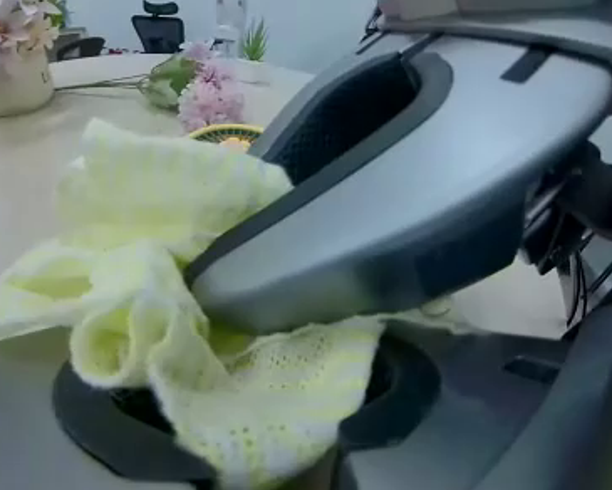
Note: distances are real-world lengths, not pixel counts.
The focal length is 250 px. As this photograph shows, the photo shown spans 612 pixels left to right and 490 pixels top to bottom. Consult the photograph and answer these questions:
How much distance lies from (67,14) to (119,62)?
341.5cm

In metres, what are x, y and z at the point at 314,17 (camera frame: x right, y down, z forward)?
(0.214, -2.230, 1.930)

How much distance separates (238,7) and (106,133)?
9.131 ft

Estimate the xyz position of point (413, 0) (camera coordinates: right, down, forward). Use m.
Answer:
(0.050, -0.090, 0.071)

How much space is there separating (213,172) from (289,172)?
0.033 metres

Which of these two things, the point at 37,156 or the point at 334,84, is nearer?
the point at 334,84

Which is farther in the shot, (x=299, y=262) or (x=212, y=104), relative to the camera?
(x=212, y=104)

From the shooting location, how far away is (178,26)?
157.5cm

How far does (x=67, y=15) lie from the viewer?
4.443 feet

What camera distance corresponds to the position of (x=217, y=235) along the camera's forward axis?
0.079 meters

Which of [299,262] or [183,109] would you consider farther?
[183,109]

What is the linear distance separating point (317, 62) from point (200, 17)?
1.386 metres

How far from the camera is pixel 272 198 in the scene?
81mm

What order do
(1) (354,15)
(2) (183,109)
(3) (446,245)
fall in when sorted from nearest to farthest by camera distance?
1. (3) (446,245)
2. (2) (183,109)
3. (1) (354,15)

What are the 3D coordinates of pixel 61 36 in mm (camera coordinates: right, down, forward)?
(-2768, -2269, 1367)

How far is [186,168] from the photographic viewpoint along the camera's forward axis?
70 mm

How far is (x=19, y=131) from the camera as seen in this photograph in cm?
14.5

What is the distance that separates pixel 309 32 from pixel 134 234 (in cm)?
289.7

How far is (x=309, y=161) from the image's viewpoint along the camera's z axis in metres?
0.098

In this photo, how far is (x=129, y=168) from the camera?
6.5 centimetres

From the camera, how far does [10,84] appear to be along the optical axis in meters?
0.126

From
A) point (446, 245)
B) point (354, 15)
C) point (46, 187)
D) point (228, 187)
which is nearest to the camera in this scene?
point (446, 245)

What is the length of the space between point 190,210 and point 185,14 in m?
3.096
